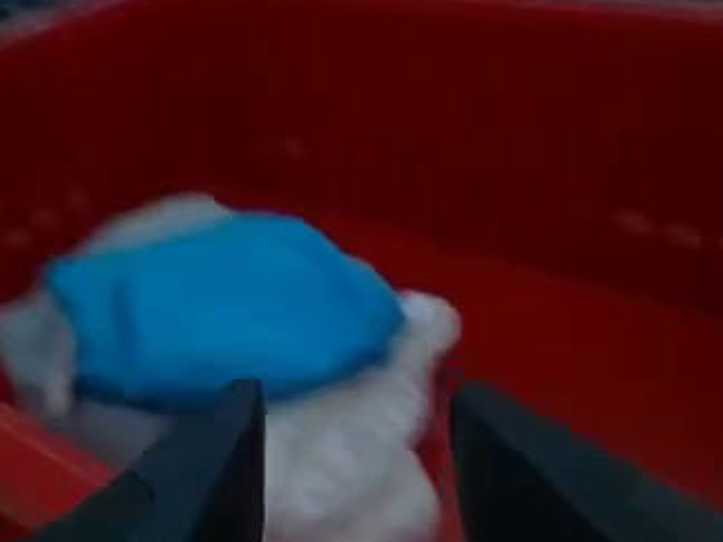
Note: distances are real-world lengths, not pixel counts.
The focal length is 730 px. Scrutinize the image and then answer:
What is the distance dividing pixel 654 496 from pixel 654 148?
42.2 cm

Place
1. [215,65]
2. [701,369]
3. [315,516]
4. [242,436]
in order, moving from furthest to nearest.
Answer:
[215,65]
[701,369]
[315,516]
[242,436]

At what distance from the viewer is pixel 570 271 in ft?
1.721

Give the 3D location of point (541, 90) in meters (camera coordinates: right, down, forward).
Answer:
(0.112, -0.114, 0.473)

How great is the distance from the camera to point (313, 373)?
371 mm

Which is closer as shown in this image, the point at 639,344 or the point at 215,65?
the point at 639,344

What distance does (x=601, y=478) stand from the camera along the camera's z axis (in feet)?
0.250

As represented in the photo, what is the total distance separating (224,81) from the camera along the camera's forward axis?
603 mm

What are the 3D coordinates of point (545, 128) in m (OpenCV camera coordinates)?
(0.117, -0.092, 0.483)

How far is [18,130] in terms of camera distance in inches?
19.67

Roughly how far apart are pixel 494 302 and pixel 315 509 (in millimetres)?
217

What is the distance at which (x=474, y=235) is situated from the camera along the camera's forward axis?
551mm

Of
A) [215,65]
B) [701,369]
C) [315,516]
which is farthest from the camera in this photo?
[215,65]

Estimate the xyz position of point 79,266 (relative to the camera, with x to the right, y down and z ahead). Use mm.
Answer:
(-171, -3, 426)

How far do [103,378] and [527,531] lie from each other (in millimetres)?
326

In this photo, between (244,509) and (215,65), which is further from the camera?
(215,65)

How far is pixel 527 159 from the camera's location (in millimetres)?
501

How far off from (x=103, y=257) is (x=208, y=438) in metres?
0.377

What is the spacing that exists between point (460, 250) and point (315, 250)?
0.591ft

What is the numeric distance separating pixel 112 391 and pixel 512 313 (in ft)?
0.893

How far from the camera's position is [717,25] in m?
0.408

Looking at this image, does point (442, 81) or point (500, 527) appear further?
point (442, 81)

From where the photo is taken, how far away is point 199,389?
358 mm
